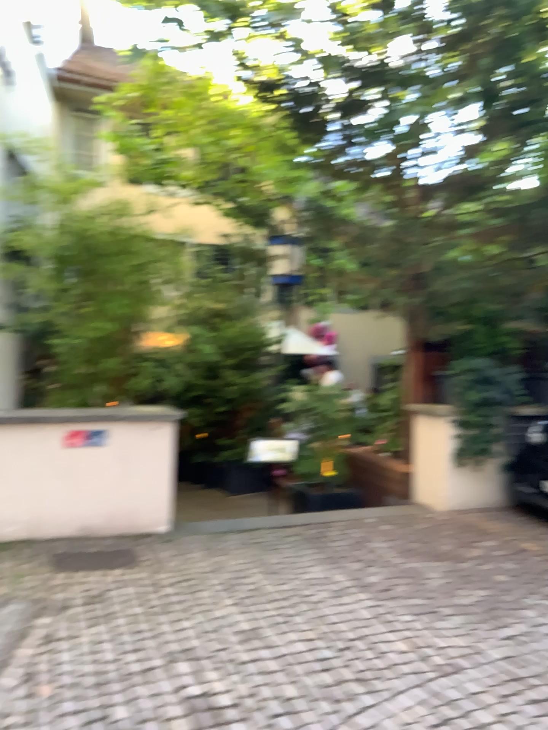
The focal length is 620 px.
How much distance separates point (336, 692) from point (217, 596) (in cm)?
105

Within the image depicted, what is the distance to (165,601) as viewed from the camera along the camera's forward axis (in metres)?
3.38

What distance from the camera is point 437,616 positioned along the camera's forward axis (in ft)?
11.3

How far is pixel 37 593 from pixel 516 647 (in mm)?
2547

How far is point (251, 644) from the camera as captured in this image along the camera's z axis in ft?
9.72

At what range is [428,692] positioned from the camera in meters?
2.66

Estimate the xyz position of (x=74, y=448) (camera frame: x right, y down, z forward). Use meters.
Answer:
(-1.41, 0.64, 4.37)

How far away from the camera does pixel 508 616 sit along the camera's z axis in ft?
11.5

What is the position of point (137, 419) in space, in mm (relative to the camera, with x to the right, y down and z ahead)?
(-1008, 462, 4566)

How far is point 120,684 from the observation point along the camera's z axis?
8.34 feet

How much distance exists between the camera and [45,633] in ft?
9.59

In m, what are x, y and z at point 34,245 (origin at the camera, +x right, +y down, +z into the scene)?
(-1.82, -0.85, 4.70)

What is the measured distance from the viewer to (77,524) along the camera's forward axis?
14.5 ft

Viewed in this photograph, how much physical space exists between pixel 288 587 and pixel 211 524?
123 centimetres

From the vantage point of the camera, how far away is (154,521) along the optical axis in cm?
459
